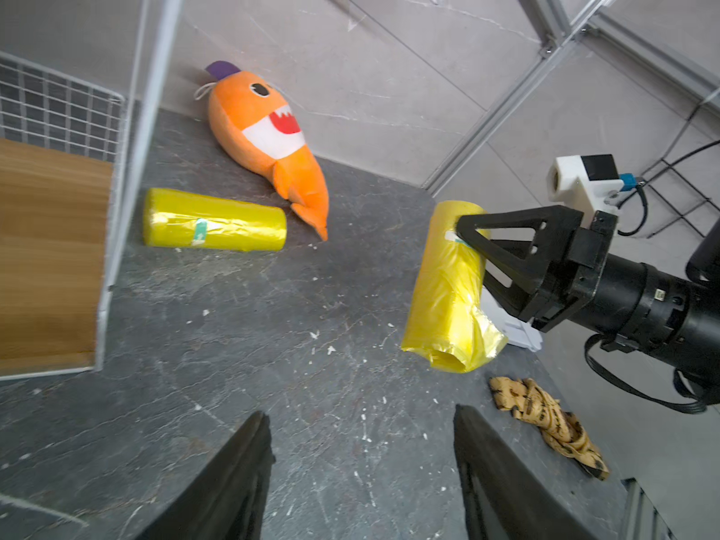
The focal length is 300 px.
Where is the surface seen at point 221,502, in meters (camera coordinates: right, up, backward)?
(-0.030, -0.047, -0.068)

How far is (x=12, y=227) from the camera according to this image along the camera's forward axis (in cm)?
22.2

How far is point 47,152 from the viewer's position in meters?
0.265

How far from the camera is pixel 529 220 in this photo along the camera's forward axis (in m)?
0.229

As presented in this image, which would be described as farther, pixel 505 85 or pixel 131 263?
pixel 505 85

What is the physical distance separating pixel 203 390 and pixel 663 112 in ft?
2.713

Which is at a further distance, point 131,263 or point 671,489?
point 671,489

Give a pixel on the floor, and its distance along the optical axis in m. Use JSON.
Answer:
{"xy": [356, 315], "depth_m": 0.394}

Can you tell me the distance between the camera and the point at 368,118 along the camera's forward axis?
59.8 cm

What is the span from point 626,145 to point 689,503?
614 mm

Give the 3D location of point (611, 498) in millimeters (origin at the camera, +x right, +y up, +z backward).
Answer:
(407, -345, -495)

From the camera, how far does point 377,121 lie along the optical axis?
61.4cm

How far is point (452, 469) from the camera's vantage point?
0.345 m

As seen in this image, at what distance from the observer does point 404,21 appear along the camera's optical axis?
47.7 cm

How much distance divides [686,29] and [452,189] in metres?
0.492

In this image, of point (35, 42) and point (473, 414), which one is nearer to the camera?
point (473, 414)

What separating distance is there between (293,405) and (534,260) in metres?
0.232

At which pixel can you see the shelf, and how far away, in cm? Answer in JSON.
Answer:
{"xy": [19, 257], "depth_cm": 21.4}

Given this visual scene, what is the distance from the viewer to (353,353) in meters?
0.355
